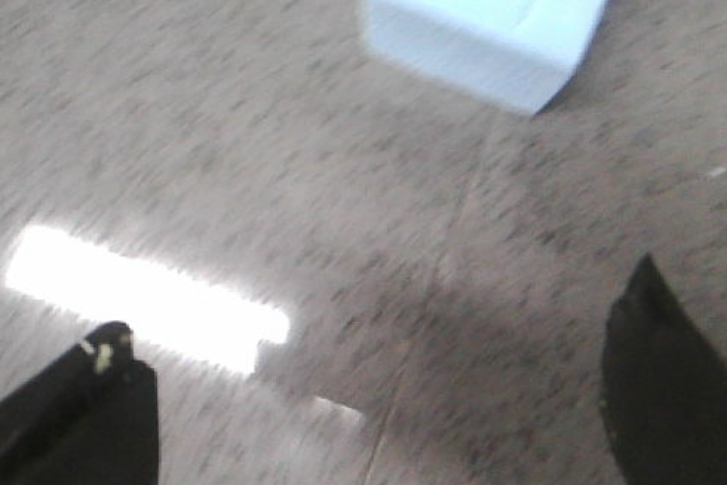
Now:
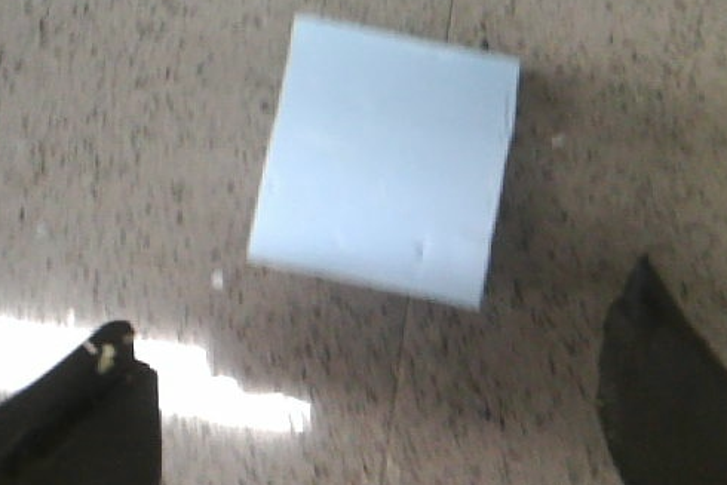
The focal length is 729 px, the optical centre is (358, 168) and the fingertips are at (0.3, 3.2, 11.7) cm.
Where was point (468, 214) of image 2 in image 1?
out of view
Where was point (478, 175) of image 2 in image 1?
out of view
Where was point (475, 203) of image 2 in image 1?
out of view
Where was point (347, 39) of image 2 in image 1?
out of view
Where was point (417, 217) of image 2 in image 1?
out of view
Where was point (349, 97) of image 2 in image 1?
out of view
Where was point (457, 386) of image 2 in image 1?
[526, 204]
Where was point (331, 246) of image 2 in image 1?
out of view
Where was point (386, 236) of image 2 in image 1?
out of view
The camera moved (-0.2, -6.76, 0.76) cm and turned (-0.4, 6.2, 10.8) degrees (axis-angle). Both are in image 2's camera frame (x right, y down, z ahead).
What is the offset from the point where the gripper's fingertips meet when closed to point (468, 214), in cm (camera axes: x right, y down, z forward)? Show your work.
In image 1: out of view, so can't triangulate
Depth by eye ~ 18.3 cm
Right of the camera = (x - centre x) * depth / focal length = (468 - 358) * 18.3 / 729 = 2.8 cm
Down from the camera = (y - centre y) * depth / focal length = (214 - 168) * 18.3 / 729 = 1.2 cm
Offset = (right, down, depth) - fingertips = (2.8, 1.2, 18.3) - (0.3, 3.2, 11.7) = (2.5, -2.0, 6.6) cm
Between the fingers? no
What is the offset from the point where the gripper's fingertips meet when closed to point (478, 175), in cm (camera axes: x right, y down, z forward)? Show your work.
In image 1: out of view, so can't triangulate
Depth by eye ~ 18.5 cm
Right of the camera = (x - centre x) * depth / focal length = (478 - 358) * 18.5 / 729 = 3.0 cm
Down from the camera = (y - centre y) * depth / focal length = (175 - 168) * 18.5 / 729 = 0.2 cm
Offset = (right, down, depth) - fingertips = (3.0, 0.2, 18.5) - (0.3, 3.2, 11.7) = (2.7, -3.0, 6.8) cm
Between the fingers? no
